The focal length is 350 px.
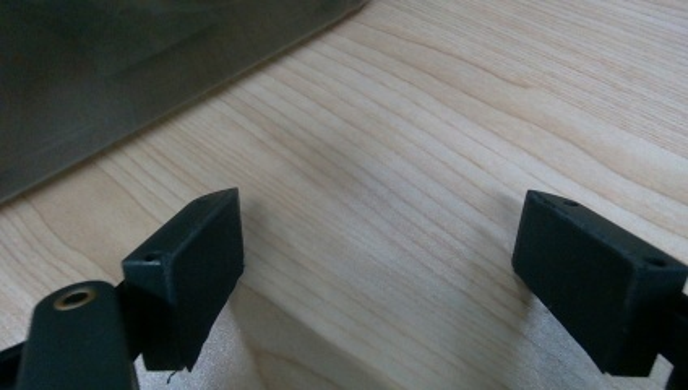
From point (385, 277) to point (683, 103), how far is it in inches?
5.11

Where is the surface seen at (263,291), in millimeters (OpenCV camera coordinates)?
(-22, 27, 98)

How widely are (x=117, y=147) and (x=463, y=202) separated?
0.385ft

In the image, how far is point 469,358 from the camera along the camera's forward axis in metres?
0.089

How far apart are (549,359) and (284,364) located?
2.65 inches

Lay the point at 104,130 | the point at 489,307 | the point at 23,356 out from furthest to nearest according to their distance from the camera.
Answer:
the point at 104,130
the point at 489,307
the point at 23,356

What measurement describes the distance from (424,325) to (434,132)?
0.065 metres

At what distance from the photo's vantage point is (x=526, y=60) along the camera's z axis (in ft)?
0.457

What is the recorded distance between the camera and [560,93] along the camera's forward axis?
131 mm

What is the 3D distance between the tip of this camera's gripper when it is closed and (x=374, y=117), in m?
0.037

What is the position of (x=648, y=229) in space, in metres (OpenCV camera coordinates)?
(0.092, 0.011, 0.106)

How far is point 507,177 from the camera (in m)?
0.114

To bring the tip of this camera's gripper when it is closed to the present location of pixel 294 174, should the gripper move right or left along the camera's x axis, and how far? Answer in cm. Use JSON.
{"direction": "left", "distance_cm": 2.5}

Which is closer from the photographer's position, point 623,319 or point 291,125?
point 623,319

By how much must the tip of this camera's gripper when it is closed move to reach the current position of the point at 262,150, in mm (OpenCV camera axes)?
(-36, -22, 7)

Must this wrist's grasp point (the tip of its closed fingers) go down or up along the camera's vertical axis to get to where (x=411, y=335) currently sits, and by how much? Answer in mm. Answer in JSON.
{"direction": "down", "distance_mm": 30}

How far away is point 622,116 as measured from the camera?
0.126 metres

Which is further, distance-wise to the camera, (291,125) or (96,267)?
(291,125)

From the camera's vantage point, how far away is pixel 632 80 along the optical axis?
0.441 feet

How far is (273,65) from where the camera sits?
0.139 metres

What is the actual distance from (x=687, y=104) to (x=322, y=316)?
0.493 ft

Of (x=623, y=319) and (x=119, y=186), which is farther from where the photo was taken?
(x=119, y=186)

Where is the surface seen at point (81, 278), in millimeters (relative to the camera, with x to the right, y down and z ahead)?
(-74, 24, 99)

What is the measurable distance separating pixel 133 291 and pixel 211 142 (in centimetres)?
7.1

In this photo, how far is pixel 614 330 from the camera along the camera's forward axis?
0.062 meters

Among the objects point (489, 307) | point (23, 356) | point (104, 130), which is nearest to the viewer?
point (23, 356)

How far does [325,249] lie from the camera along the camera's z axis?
0.103 metres
